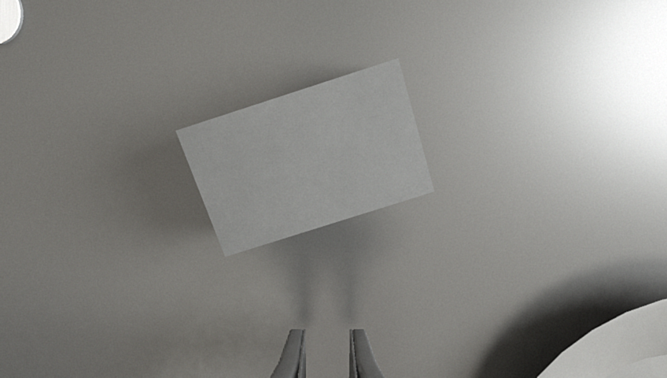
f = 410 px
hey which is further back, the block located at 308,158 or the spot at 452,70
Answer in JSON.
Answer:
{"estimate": "spot at 452,70"}
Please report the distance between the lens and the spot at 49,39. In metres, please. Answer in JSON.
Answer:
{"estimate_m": 0.148}
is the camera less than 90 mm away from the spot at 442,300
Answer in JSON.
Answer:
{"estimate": false}
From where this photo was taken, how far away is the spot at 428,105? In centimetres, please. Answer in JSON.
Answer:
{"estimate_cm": 15.6}
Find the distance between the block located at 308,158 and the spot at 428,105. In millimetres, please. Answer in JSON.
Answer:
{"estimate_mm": 57}
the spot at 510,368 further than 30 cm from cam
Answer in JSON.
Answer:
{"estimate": false}
